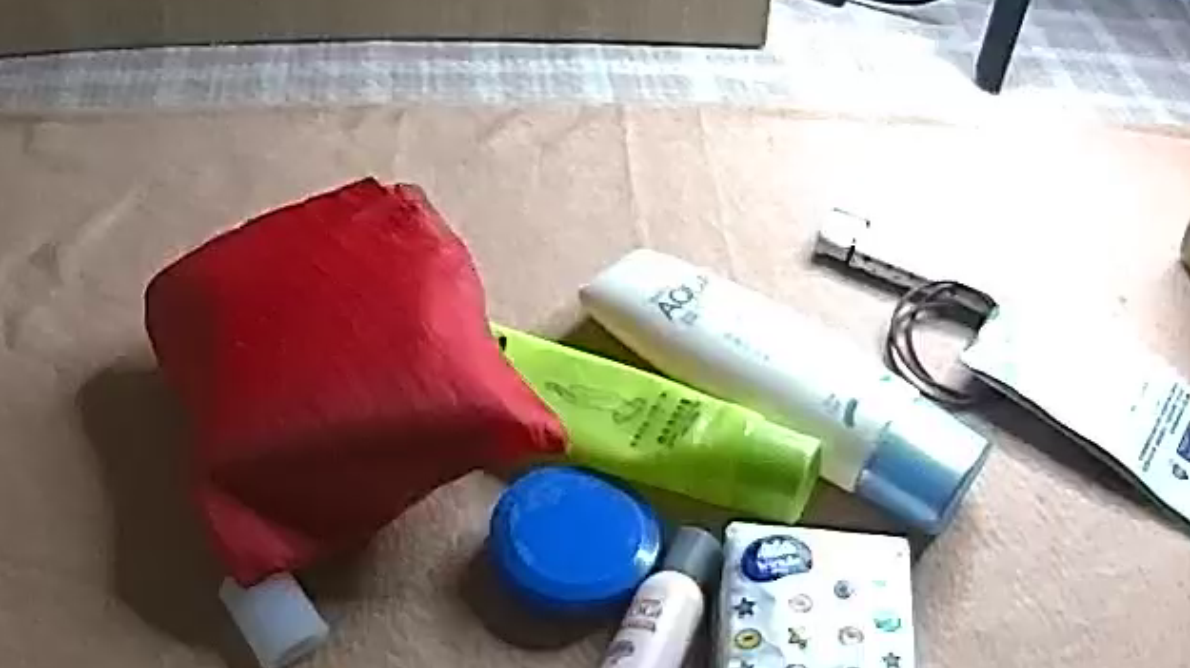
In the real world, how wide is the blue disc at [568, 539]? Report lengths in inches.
1.9 inches

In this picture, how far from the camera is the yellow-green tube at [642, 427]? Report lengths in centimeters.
35.3 centimeters

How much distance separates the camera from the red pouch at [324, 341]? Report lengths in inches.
13.2 inches

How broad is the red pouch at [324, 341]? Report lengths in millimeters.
93 millimeters

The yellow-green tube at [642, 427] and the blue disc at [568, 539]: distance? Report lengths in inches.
1.8 inches

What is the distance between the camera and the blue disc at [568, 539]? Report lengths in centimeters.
33.1 centimeters

